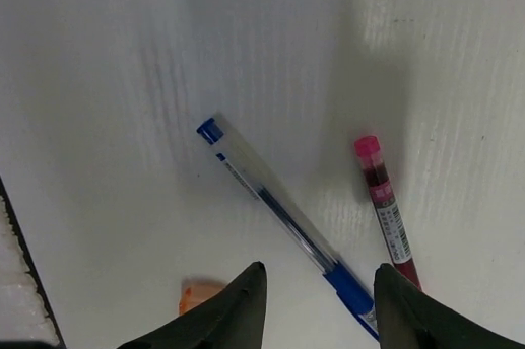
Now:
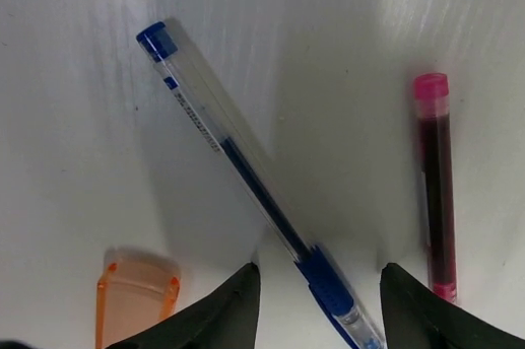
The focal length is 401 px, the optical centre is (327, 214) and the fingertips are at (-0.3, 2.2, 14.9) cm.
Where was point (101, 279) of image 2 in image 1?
[181, 301]
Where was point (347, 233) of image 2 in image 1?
[360, 248]
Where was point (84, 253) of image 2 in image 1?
[167, 282]
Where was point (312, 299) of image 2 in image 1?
[340, 303]
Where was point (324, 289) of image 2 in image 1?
[348, 294]
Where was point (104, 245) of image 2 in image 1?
[181, 275]
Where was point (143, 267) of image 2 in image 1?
[211, 289]
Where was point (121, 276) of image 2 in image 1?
[195, 297]
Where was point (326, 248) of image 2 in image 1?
[345, 261]
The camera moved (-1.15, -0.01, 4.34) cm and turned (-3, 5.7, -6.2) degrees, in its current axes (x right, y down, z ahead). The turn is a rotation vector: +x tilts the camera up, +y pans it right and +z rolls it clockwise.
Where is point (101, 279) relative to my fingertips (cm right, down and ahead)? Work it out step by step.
In image 1: (181, 301)
Lens distortion: small, but the parallax is too slight for a reliable depth
Depth ~ 13.8 cm
Right of the camera = (x - centre x) * depth / focal length = (101 - 327) * 13.8 / 401 = -7.8 cm
Down from the camera = (y - centre y) * depth / focal length = (279 - 214) * 13.8 / 401 = 2.2 cm
From the fingertips = (right, down, depth) - fingertips = (-7.8, 2.2, 13.8) - (-0.3, 2.2, 14.9) = (-7.5, 0.0, -1.1) cm
Between the fingers? no
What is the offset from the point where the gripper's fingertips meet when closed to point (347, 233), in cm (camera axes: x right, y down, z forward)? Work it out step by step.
In image 1: (360, 248)
Lens distortion: small
With the camera's turn undone = (360, 248) rotated by (3, -5.7, 6.2) degrees = (317, 228)
Shift in x = 317 - 347 = -30 px
Pixels from centre = 317 - 327 = -10 px
Depth = (focal length * move right - pixels from centre * move ahead) / shift = (401 * (-1.15) - (-10) * 4.34) / (-30) = (-461.15 - (-43.4)) / (-30) = -417.75 / (-30) = 13.9 cm
Right of the camera = (x - centre x) * depth / focal length = (347 - 327) * 13.9 / 401 = 0.7 cm
Down from the camera = (y - centre y) * depth / focal length = (233 - 214) * 13.9 / 401 = 0.7 cm
From the fingertips = (right, down, depth) - fingertips = (0.7, 0.7, 13.9) - (-0.3, 2.2, 14.9) = (1.0, -1.5, -1.0) cm
Between the fingers? maybe
